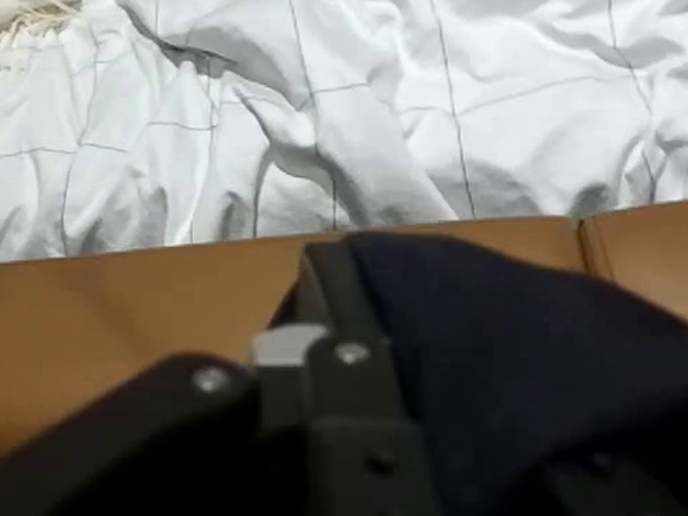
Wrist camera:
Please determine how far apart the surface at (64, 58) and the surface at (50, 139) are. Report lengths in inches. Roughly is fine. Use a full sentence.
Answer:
Going straight from the surface at (64, 58) to the surface at (50, 139) covers 5 inches.
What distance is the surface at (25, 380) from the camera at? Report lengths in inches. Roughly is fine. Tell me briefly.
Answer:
The depth of the surface at (25, 380) is 24 inches.
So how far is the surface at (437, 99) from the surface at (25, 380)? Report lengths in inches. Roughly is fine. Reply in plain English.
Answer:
Straight-line distance, the surface at (437, 99) to the surface at (25, 380): 21 inches.
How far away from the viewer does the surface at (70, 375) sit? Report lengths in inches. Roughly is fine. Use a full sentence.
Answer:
The camera's distance to the surface at (70, 375) comes out to 24 inches.
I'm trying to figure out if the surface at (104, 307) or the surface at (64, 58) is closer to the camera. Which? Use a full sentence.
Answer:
Of the surface at (104, 307) and the surface at (64, 58), the shallower in depth is the surface at (104, 307).
